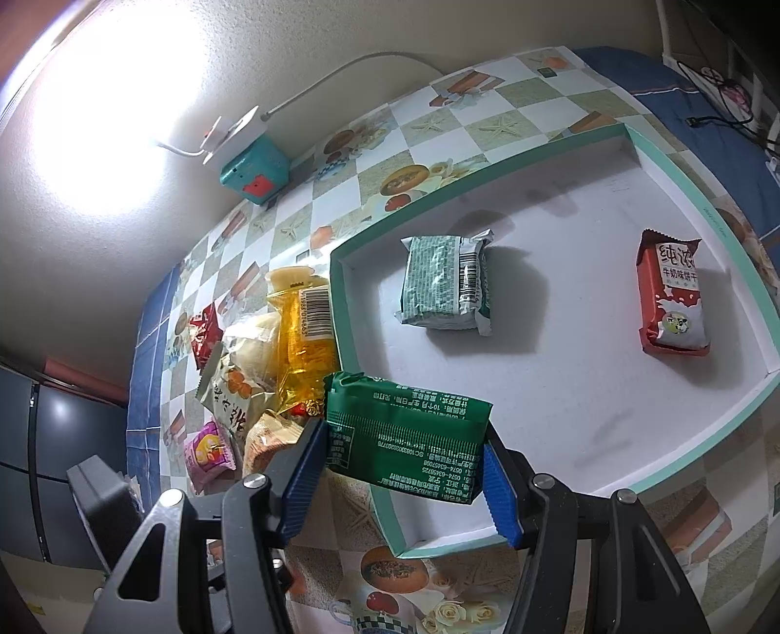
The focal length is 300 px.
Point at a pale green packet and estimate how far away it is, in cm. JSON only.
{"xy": [445, 293], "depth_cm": 18.1}
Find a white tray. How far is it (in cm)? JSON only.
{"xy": [602, 414], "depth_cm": 14.1}
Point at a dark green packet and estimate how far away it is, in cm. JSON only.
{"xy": [415, 441], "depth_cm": 10.3}
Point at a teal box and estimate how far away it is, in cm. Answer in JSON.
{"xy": [258, 172], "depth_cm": 34.5}
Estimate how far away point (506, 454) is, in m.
0.089
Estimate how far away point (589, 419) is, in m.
0.145
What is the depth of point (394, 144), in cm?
29.9
